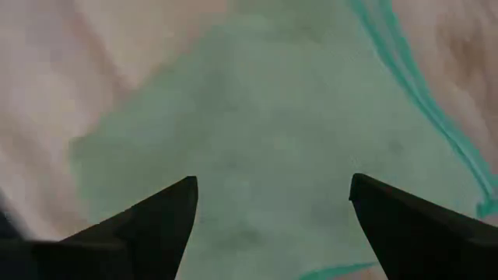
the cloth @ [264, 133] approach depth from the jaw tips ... 2.2 inches
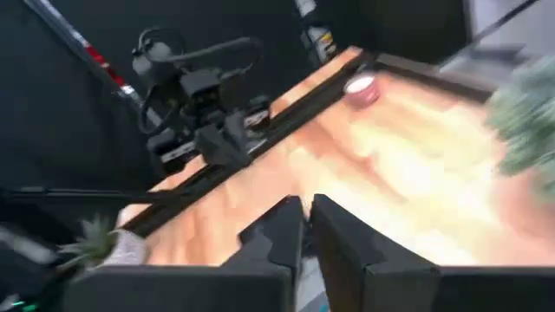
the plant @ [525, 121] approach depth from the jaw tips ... 5.2 inches
